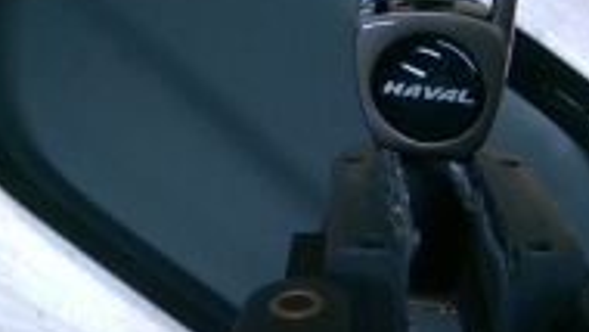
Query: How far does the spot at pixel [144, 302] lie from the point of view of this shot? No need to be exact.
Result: 275 mm
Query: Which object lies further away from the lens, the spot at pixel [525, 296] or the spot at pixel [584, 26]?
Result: The spot at pixel [584, 26]
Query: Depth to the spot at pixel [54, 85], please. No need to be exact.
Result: 286 mm
